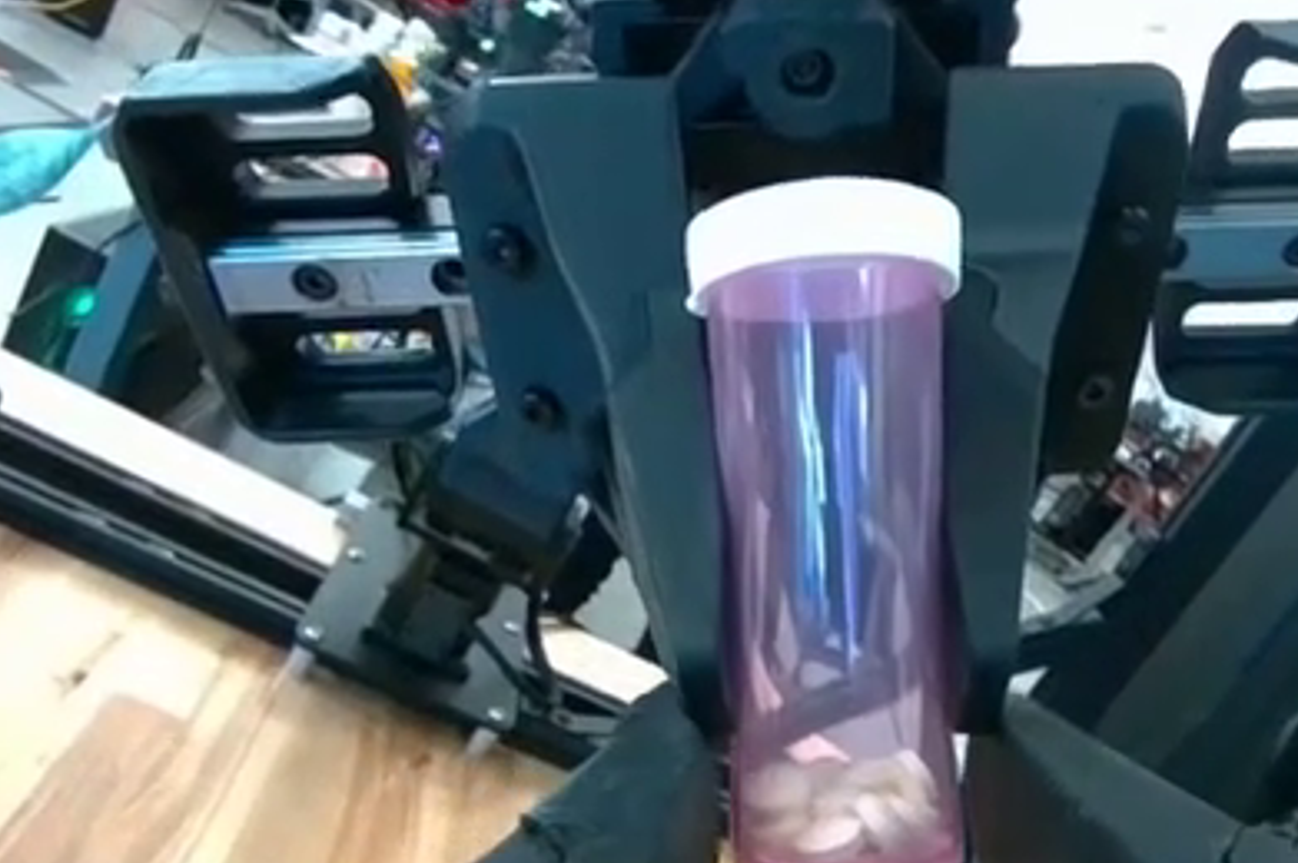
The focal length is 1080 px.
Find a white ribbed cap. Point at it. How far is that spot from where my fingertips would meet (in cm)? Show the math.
Where the fingertips would meet: pixel (863, 744), depth ≈ 11.0 cm
White ribbed cap: pixel (824, 230), depth ≈ 10.1 cm
Ahead = object depth - fingertip depth = 10.1 - 11.0 = -0.9 cm
Right of the fingertips ≈ -0.4 cm
Down from the fingertips ≈ -5.0 cm
Total distance = √(ahead² + right² + down²) = √((-0.9)² + (-0.4)² + (-5.0)²) = 5.1 cm
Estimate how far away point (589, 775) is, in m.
0.084
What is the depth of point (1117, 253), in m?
0.158
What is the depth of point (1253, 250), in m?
0.166
